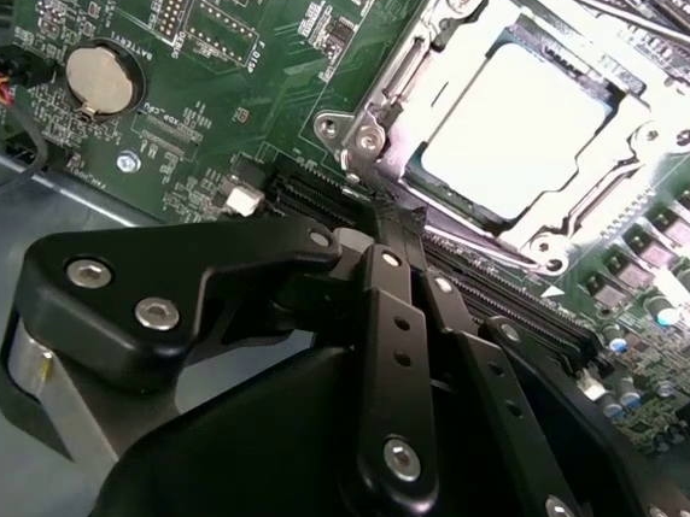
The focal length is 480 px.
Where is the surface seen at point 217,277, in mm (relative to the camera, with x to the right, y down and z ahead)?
(-23, 4, 88)

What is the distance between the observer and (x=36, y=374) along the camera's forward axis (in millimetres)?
74

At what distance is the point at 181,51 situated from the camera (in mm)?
142

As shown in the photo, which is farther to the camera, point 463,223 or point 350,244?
point 463,223

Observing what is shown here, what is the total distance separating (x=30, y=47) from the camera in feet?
0.476

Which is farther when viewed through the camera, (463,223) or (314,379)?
(463,223)

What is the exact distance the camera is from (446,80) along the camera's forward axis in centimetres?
13.4

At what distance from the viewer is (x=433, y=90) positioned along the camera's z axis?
13.6 centimetres

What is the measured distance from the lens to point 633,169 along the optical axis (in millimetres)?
146

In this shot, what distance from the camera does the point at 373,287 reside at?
10.1 centimetres

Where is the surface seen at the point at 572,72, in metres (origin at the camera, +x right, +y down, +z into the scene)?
(0.063, -0.052, 0.132)

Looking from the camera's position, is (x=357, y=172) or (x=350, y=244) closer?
(x=350, y=244)

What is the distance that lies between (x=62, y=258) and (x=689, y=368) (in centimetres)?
22.5

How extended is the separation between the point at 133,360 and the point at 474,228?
121mm

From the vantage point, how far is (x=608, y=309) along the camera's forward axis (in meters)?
0.180

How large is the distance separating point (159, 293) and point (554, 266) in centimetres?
14.3

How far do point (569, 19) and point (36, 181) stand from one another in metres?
0.172

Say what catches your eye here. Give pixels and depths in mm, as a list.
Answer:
- silvery cpu cover (594,203): 153 mm
- coin battery (100,80): 142 mm
- thin locking lever (648,24): 127 mm
